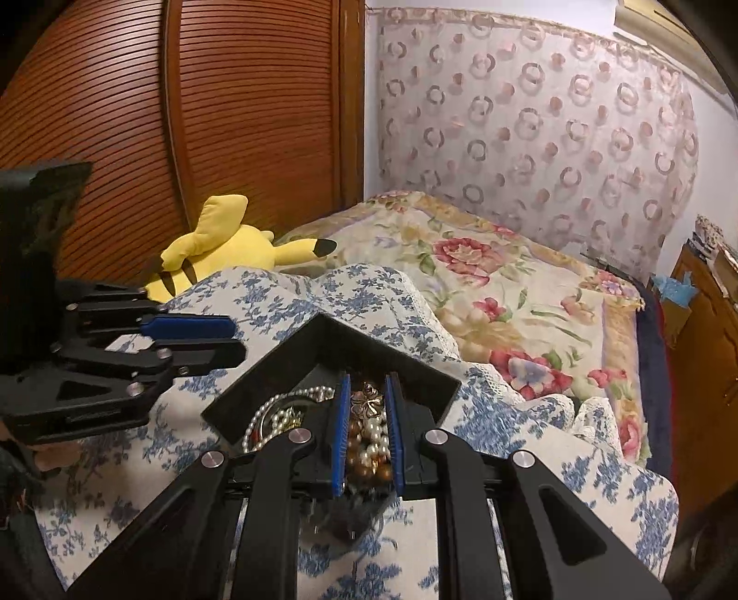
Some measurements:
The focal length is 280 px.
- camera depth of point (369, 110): 174 centimetres
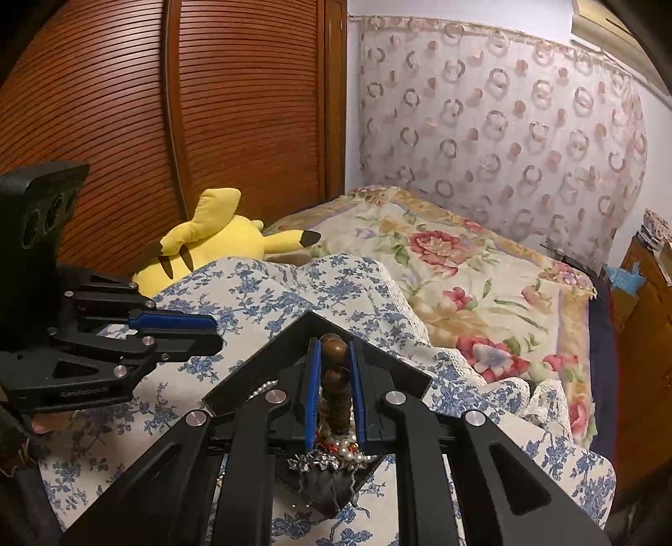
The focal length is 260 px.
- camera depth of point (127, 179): 56 centimetres
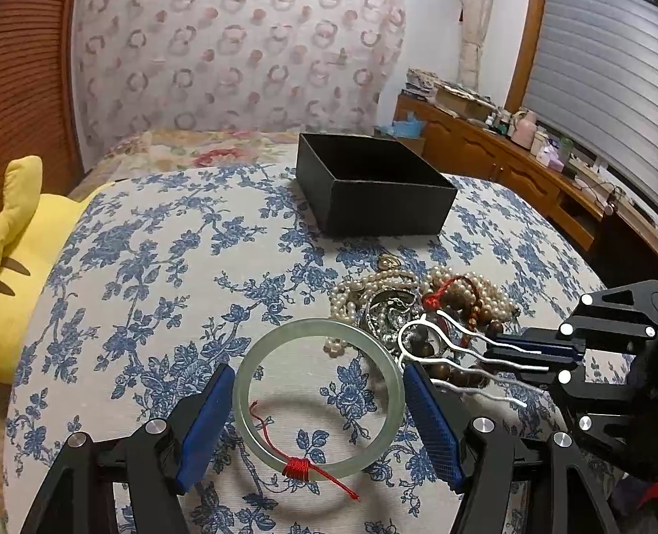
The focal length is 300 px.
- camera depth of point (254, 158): 109 centimetres
